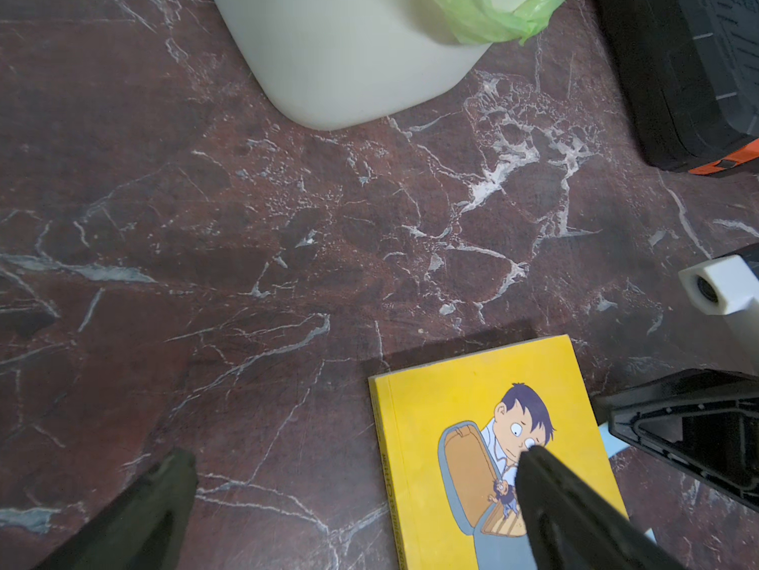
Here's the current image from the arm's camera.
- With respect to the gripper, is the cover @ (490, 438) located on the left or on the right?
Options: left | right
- right
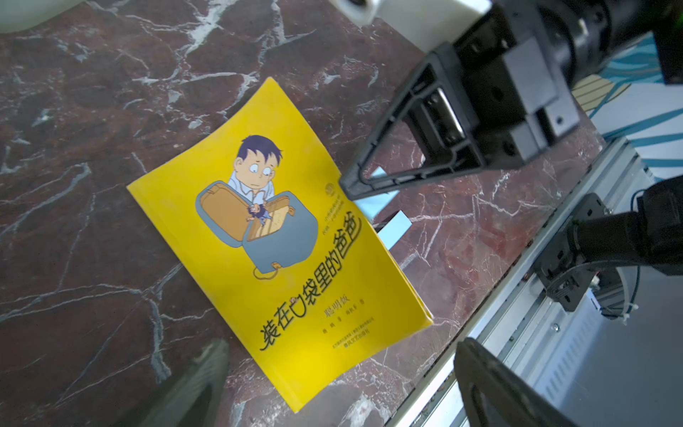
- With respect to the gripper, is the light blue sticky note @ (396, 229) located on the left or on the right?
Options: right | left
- right
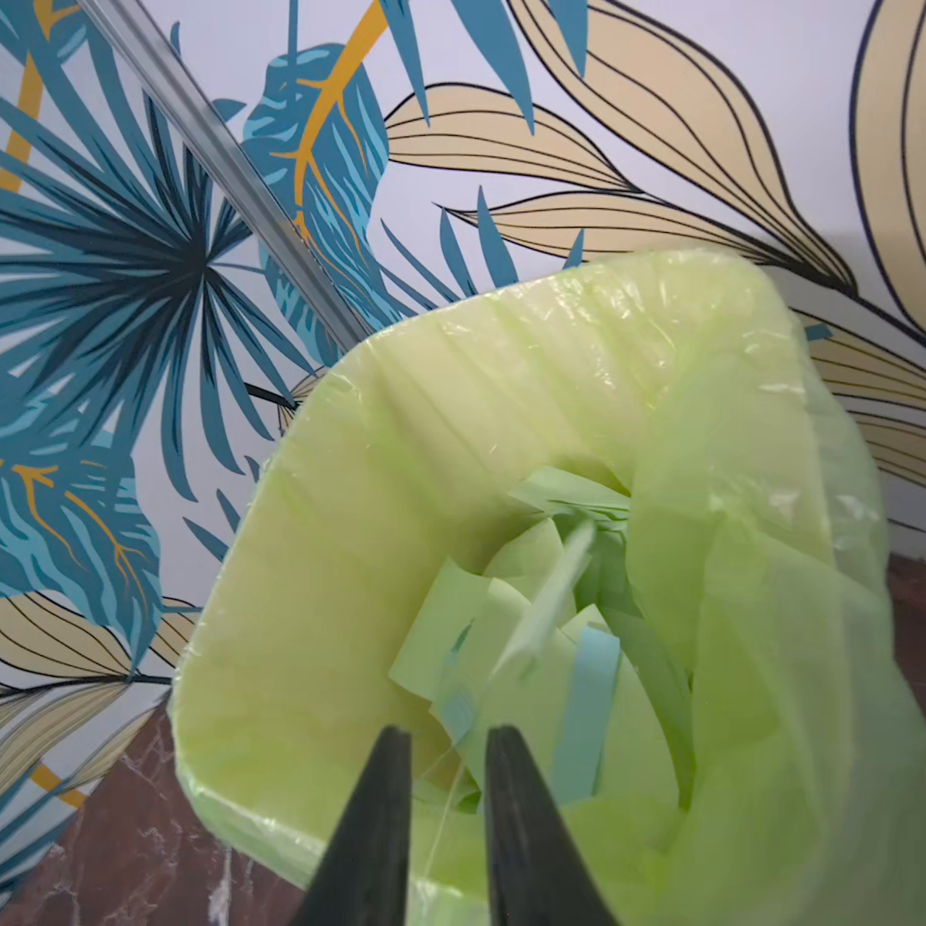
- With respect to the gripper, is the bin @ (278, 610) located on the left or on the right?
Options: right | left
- left
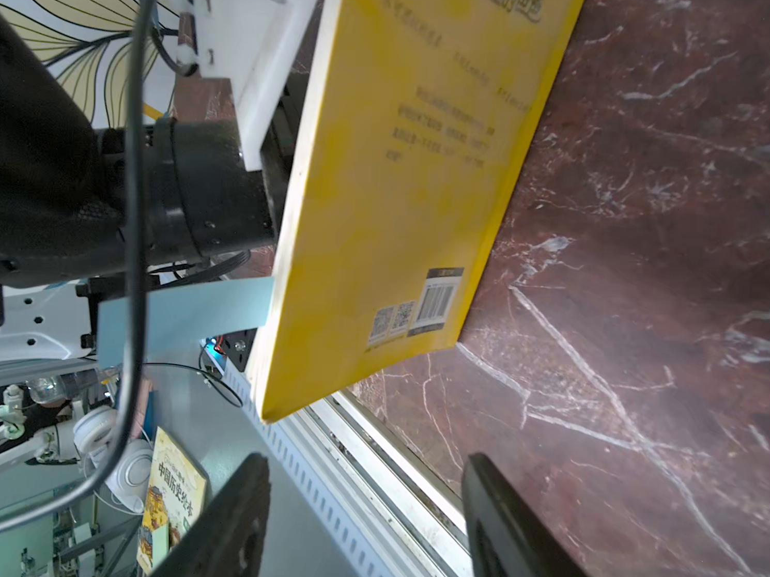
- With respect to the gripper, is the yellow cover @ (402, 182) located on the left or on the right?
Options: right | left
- right
